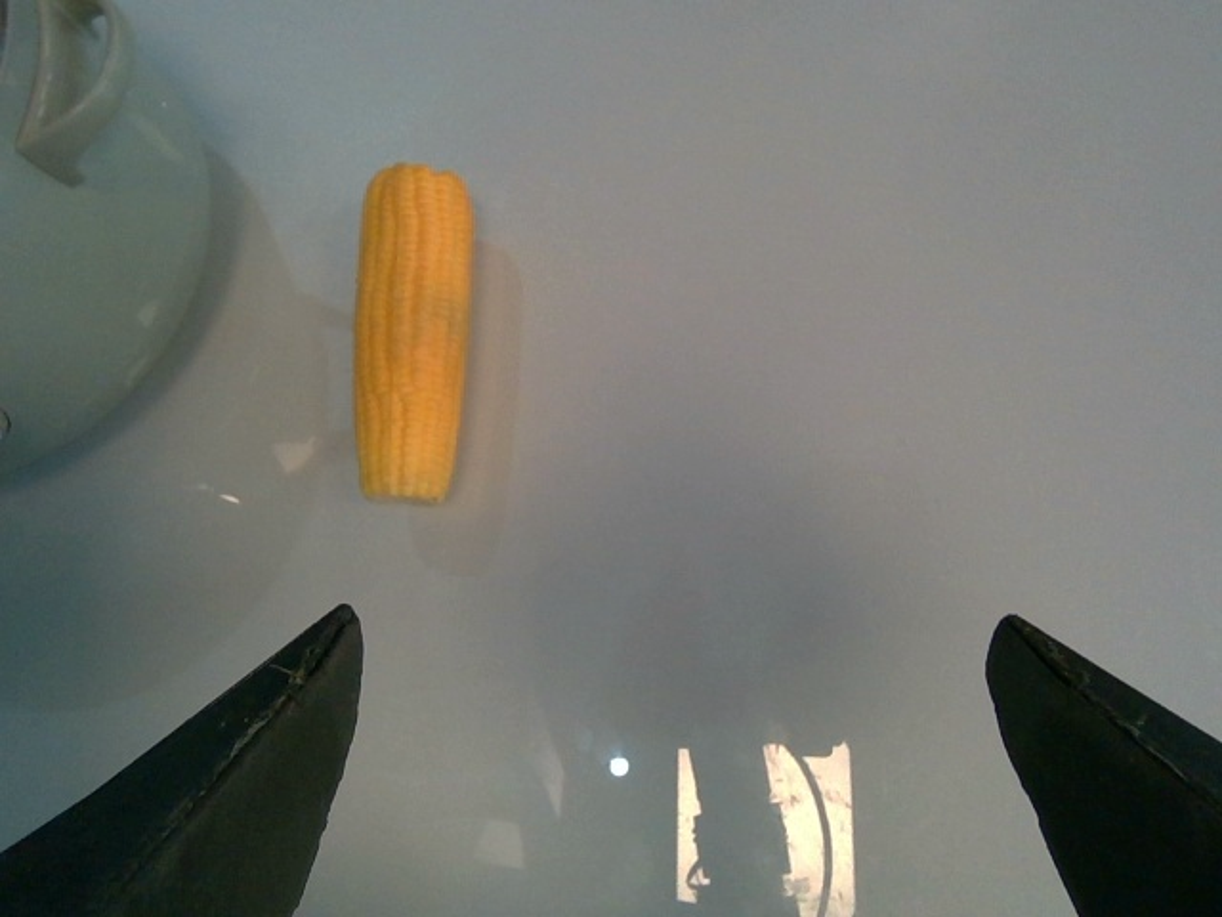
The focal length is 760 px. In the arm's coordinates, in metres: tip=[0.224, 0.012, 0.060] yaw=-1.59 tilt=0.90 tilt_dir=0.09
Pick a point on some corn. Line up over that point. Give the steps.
Corn: at (417, 224)
Going straight down, the gripper lands at: (697, 723)
Error right in the image ≈ -0.115 m
Error up in the image ≈ 0.199 m
Image right, in the arm's axes = (cos(yaw), sin(yaw)) = (cos(-1.59), sin(-1.59)) = (-0.019, -1.000)
Image up, in the arm's axes = (-sin(yaw), cos(yaw)) = (1.000, -0.019)
Move = error right × image right + error up × image up = -0.115 × (-0.019, -1.000) + 0.199 × (1.000, -0.019) = (0.201, 0.111) m
New position = tip + move = (0.224, 0.012) + (0.201, 0.111) = (0.425, 0.123) m
Length of the move = √(0.201² + 0.111²) = 0.230 m
Lined up before the move (within 0.02 m)? 0.230 ≥ 0.02, so no
